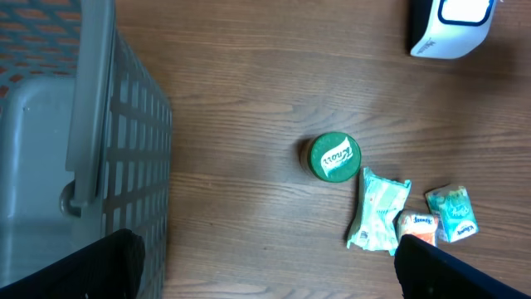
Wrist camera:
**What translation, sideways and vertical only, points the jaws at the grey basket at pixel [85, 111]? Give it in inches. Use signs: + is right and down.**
(-3.9, -1.0)

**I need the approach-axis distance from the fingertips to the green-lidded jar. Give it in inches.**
9.0

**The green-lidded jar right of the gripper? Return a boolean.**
True

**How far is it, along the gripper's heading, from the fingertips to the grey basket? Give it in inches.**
2.8

